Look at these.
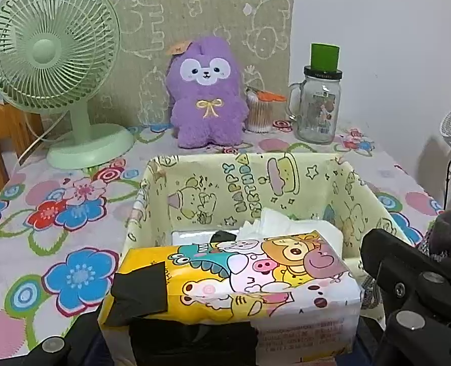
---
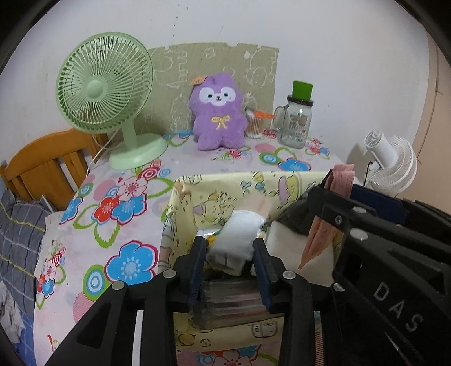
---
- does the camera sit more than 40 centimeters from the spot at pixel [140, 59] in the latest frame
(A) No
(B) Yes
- A
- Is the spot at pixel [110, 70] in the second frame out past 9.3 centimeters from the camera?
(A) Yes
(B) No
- A
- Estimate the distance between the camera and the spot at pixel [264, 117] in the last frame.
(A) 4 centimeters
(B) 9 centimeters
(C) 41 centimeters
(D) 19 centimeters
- C
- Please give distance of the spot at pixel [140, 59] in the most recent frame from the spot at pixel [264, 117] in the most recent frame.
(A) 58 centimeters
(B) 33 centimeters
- B
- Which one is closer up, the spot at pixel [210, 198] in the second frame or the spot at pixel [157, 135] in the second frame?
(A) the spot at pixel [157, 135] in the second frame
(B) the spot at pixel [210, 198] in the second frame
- B
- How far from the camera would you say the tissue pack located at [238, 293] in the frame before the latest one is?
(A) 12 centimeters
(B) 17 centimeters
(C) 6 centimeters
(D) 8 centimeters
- D
